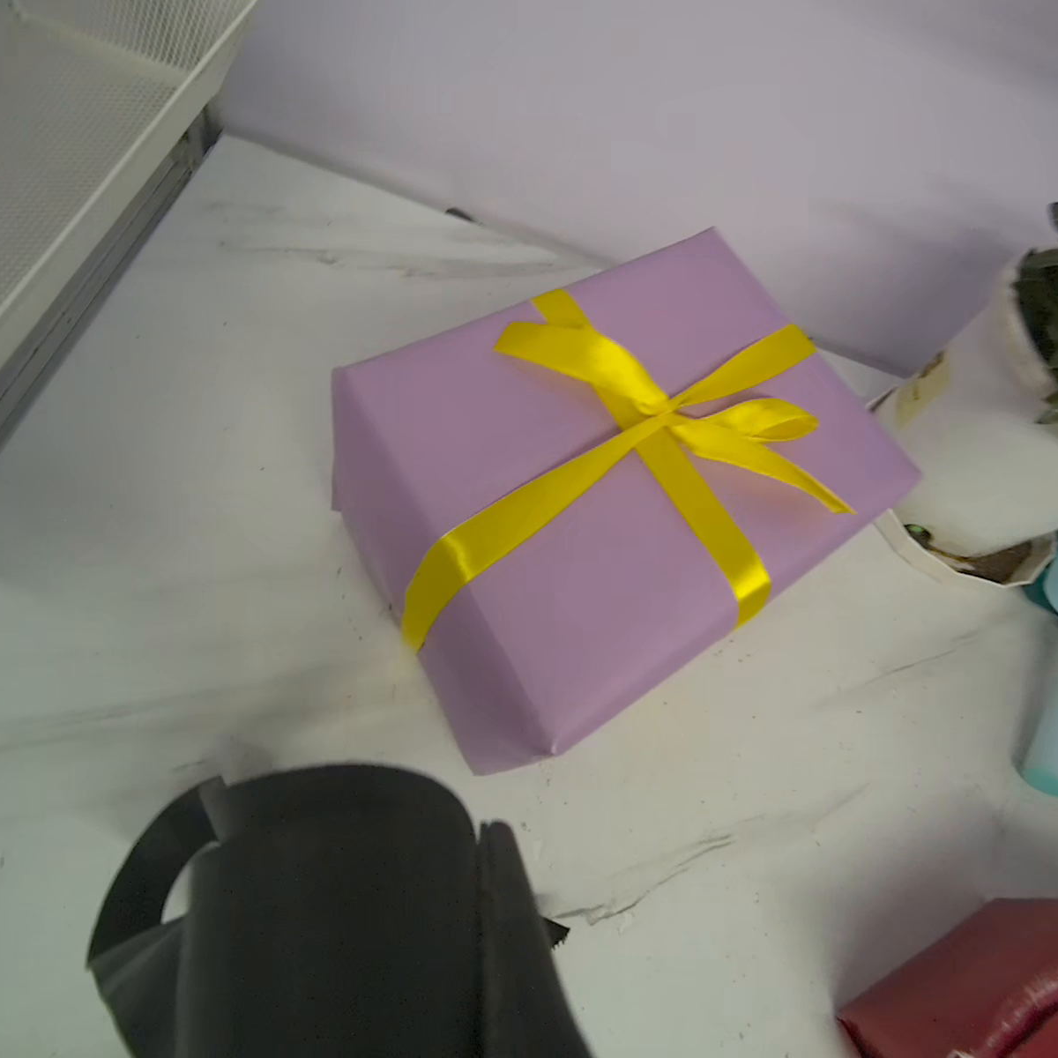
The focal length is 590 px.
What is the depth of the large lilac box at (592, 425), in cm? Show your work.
True size: about 16.6 cm
Edges: (527, 300), (708, 647)
Size in the image = sqrt((708 - 527)^2 + (647 - 300)^2) = 391 px
Depth = focal length * true size / size in the image = 590 * 16.6 / 391 = 25.0 cm
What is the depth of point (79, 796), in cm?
28.0
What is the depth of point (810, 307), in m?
0.528
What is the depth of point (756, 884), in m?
0.325
